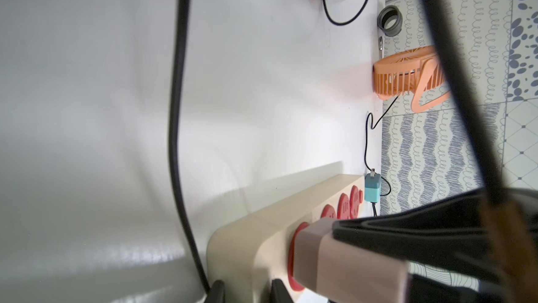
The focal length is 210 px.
Q: Work out how much the end effector should move sideways and vertically to point at the pink plug adapter. Give it in meters.
A: 0.045 to the right; 0.017 up
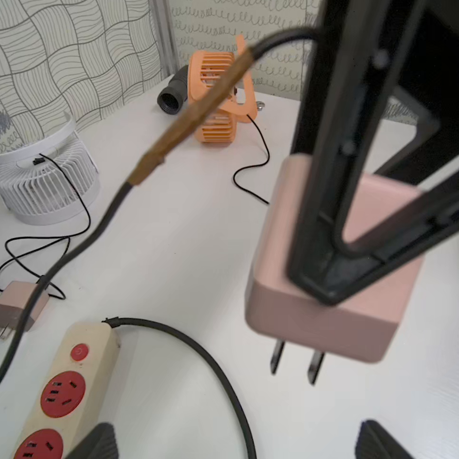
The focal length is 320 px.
Q: Work out how much the end effector should move sideways and vertically to point at the pink plug adapter. Give it in meters.
A: 0.029 to the right; 0.034 up
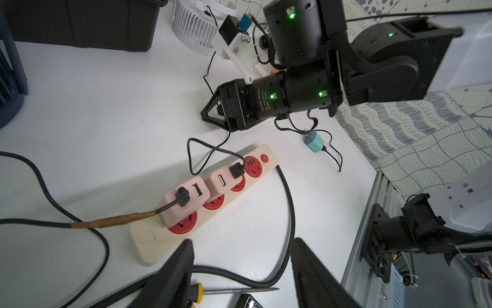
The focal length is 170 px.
Q: Work out how much the end effector should move sideways and vertically to point at the white desk fan. Give it in meters.
A: 0.105 to the left; 0.139 up
